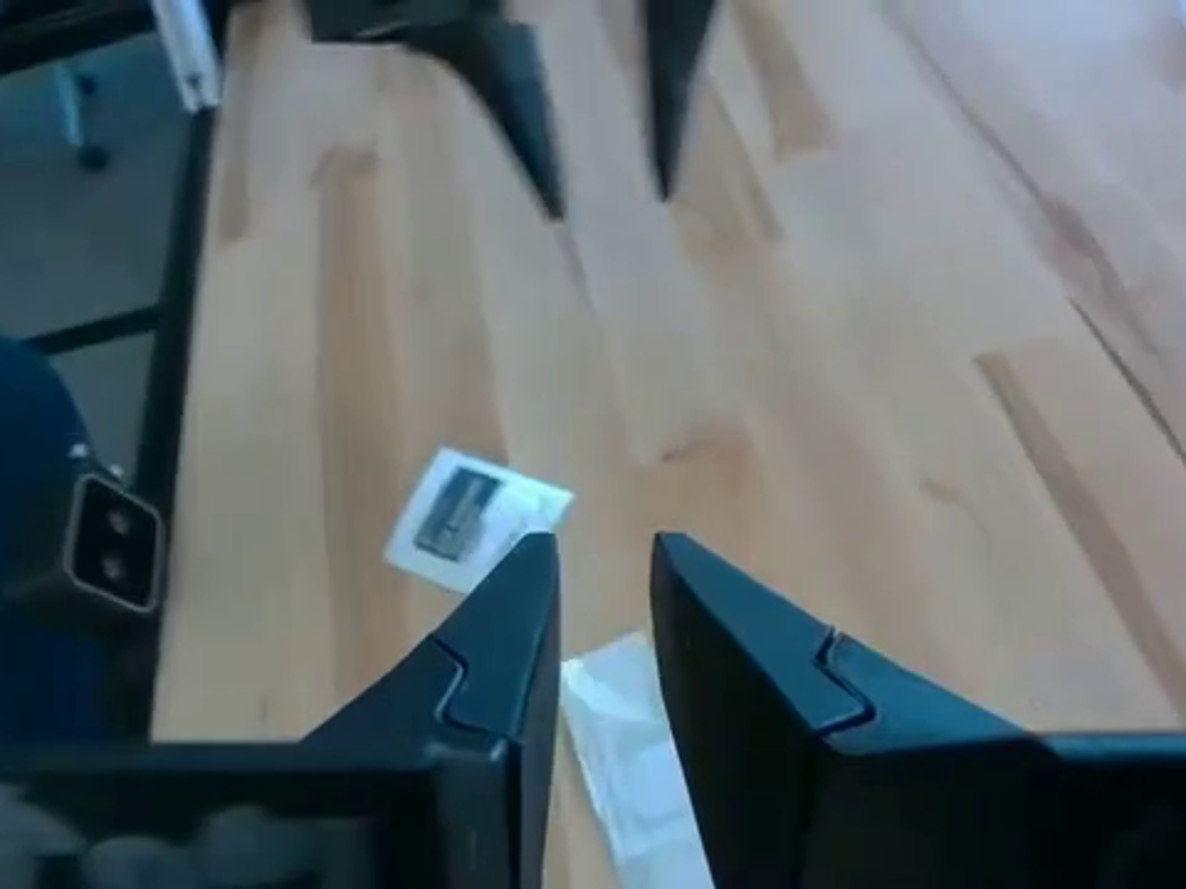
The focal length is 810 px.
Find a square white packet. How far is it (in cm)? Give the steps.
Pixel: (470, 517)
Edge pixels: (449, 589), (503, 467)
Span in the image = sqrt((503 - 449)^2 + (589 - 467)^2) = 133 px
Actual span ≈ 5.0 cm
Depth = focal length * actual span / span in the image = 810 * 5.0 / 133 = 30.5 cm
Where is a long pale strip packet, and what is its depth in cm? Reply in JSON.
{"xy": [623, 724], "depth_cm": 25.1}
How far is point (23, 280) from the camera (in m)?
1.793
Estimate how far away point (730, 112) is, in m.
0.392
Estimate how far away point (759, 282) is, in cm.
33.4
